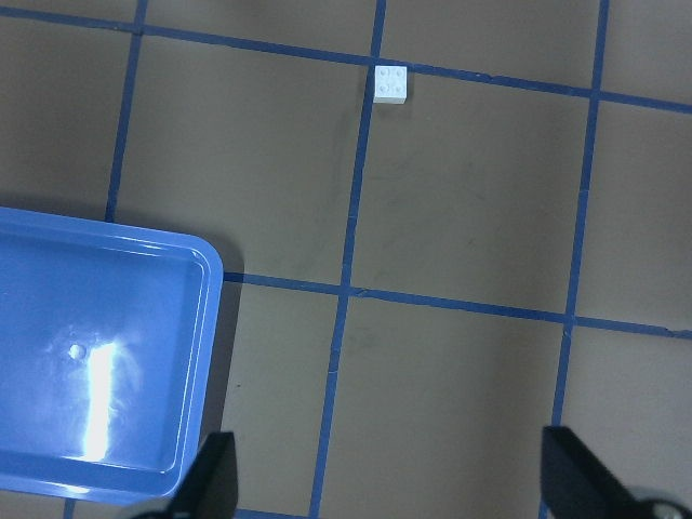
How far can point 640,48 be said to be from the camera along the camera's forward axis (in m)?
0.53

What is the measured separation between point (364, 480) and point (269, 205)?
299 millimetres

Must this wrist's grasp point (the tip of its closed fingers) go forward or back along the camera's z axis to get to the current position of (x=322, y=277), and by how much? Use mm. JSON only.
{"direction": "forward", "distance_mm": 358}

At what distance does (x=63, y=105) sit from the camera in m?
0.51

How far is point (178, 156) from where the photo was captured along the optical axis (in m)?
0.51

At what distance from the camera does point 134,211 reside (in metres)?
0.51

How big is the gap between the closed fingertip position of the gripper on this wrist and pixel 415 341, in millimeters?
367

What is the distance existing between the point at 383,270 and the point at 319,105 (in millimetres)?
183

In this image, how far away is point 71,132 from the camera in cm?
51.0

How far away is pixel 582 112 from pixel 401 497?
44.5 centimetres

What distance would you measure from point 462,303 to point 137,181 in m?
0.36

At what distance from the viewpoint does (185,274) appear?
0.51 m

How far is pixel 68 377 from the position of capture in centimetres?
50.6

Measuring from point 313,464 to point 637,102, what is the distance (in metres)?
0.51

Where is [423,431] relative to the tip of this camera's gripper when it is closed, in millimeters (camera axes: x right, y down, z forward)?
(66, 121, 361)

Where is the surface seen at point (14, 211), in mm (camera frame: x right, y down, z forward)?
(-318, -46, 477)

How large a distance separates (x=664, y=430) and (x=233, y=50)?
60.3cm

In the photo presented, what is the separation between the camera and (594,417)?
0.53 m

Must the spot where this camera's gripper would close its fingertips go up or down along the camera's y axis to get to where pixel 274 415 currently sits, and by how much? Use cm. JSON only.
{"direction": "down", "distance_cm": 10.2}

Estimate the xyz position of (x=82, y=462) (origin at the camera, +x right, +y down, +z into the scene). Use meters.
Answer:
(-0.268, 0.204, 0.505)

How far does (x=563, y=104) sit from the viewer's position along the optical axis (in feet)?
1.74

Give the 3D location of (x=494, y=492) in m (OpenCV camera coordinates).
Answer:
(0.152, 0.243, 0.523)
